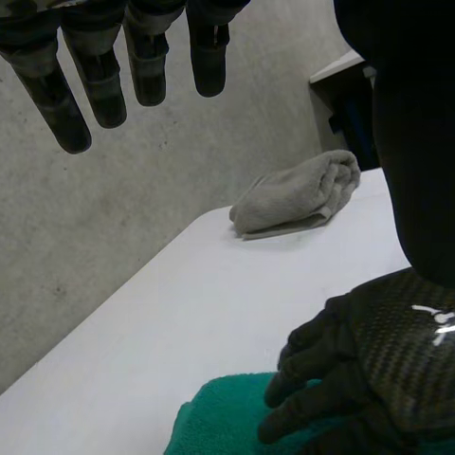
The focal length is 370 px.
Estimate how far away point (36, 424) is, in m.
0.46
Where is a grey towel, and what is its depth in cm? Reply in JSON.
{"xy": [295, 194], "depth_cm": 58.6}
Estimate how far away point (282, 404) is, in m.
0.22
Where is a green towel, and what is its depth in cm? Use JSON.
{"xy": [219, 417], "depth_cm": 27.7}
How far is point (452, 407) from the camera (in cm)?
14.8
